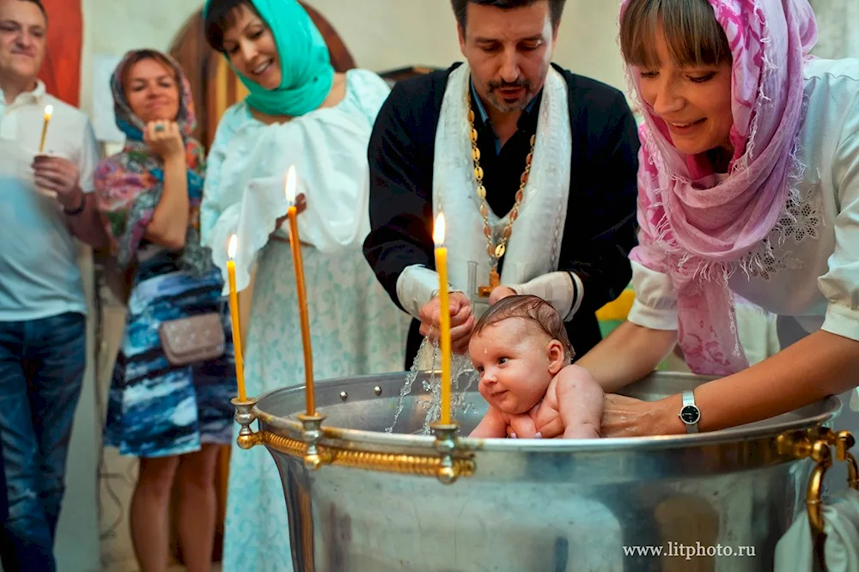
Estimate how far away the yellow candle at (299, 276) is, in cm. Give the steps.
Edges: (289, 167), (311, 416)
Actual size ≈ 24.1 cm
Size in pixels = √((311 − 289)² + (416 − 167)²) = 250 px
Focal length ≈ 860 px
Depth = focal length × actual size ÷ size in pixels = 860 × 24.1 ÷ 250 = 82.9 cm
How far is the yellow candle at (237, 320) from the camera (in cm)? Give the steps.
Edges: (230, 236), (241, 401)
Actual size ≈ 18.3 cm
Size in pixels = √((241 − 230)² + (401 − 236)²) = 165 px
Depth = focal length × actual size ÷ size in pixels = 860 × 18.3 ÷ 165 = 95.4 cm
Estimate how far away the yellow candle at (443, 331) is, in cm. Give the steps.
Edges: (438, 214), (446, 424)
Actual size ≈ 18.5 cm
Size in pixels = √((446 − 438)² + (424 − 214)²) = 210 px
Depth = focal length × actual size ÷ size in pixels = 860 × 18.5 ÷ 210 = 75.8 cm
